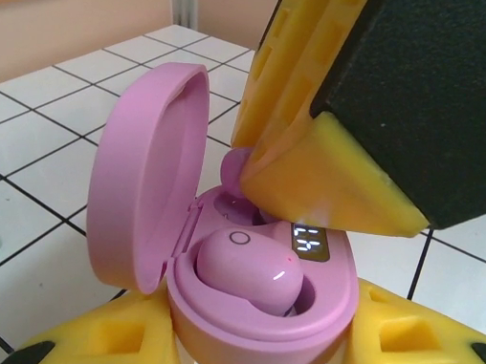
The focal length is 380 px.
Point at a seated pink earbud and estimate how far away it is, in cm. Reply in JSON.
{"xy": [252, 270], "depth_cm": 6.9}
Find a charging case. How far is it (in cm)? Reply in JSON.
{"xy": [271, 325], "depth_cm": 6.4}
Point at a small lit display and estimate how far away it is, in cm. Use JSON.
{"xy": [308, 241], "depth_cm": 8.7}
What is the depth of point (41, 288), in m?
0.301
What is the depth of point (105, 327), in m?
0.069
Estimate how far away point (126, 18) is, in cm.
72.0
